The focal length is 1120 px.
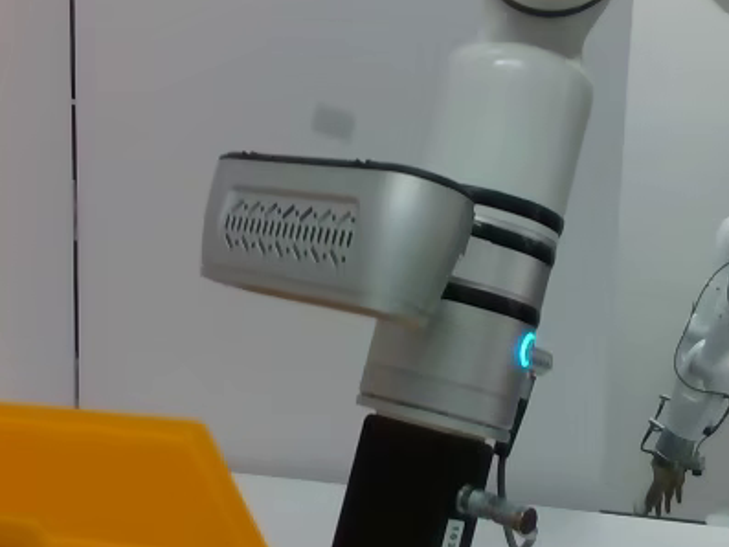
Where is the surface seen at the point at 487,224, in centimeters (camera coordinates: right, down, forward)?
(4.2, -1.7, 38.4)

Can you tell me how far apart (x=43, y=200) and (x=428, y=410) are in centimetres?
53.8

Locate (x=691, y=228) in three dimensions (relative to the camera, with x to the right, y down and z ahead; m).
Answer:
(0.717, -0.099, 2.459)

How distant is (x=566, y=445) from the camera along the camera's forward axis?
0.799 meters

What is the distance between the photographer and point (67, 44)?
32.61 inches

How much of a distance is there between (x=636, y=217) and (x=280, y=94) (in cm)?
180.3

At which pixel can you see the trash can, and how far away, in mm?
[79, 511], 524 mm

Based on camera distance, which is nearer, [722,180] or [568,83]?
[568,83]

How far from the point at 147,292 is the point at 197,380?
0.077 metres

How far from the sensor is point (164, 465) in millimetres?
512

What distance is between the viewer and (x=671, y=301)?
2490 mm

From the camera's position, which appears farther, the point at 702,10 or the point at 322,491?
the point at 702,10

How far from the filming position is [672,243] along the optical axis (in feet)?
8.114

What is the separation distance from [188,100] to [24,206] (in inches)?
5.66

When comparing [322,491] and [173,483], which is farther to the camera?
[322,491]

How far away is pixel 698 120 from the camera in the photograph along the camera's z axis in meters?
2.427

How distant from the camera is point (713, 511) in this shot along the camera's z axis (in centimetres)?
253.0

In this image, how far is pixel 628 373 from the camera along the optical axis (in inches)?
99.73
